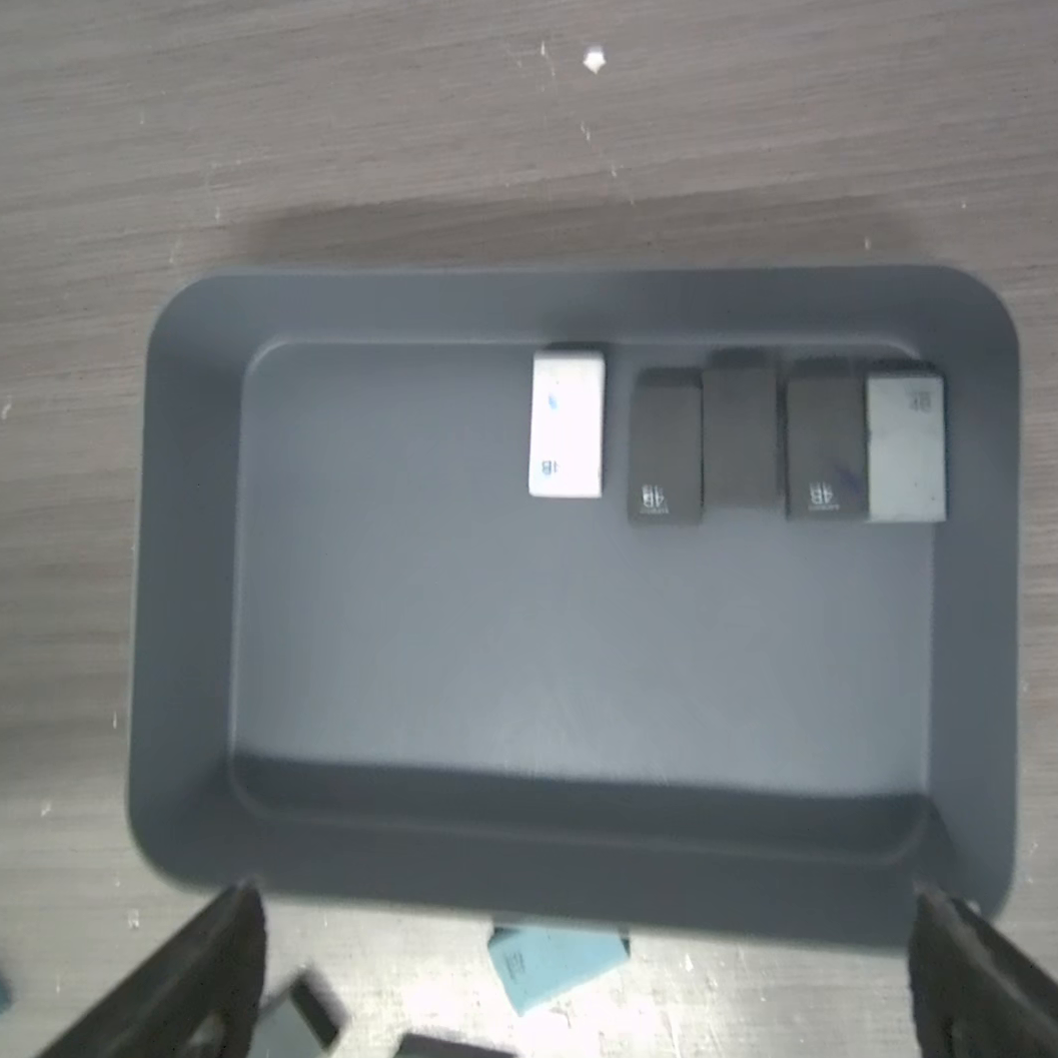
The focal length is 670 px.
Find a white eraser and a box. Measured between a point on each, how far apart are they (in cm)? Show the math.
White eraser: at (565, 424), depth ≈ 23.3 cm
Box: at (555, 648), depth ≈ 24.2 cm
Gap across the image ≈ 7.3 cm
Depth gap = 24.2 − 23.3 = 0.9 cm
Distance = √(gap across the image² + depth gap²) = √(7.3² + 0.9²) = 7.4 cm
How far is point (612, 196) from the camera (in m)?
0.25
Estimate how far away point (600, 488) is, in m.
0.23
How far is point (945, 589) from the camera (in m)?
0.23
